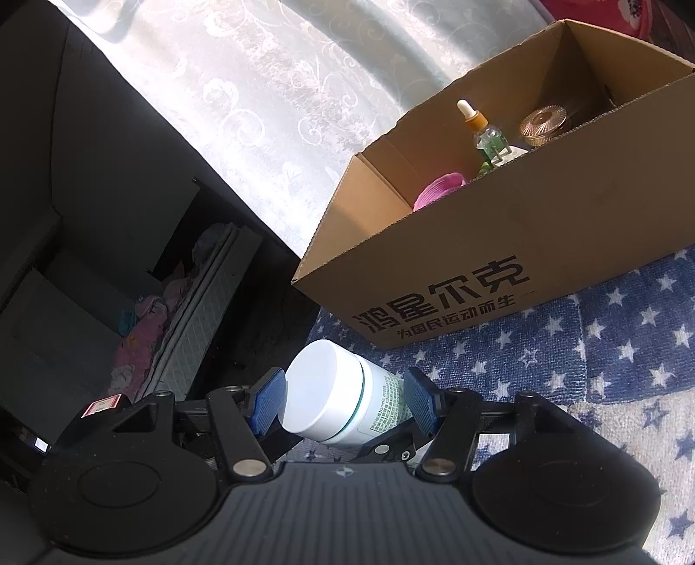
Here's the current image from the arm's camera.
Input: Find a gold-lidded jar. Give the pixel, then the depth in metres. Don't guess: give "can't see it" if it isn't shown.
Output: <543, 124>, 0.221 meters
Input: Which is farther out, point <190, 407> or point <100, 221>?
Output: point <100, 221>
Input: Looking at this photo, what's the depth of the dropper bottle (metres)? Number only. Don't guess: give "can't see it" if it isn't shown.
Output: 0.258
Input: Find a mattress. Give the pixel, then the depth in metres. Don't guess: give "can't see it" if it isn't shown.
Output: <195, 330>, 1.745 meters
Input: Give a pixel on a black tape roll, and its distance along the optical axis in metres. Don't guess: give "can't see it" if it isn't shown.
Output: can't see it
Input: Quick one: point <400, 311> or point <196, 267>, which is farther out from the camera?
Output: point <196, 267>
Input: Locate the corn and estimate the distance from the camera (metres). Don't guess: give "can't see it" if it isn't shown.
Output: can't see it
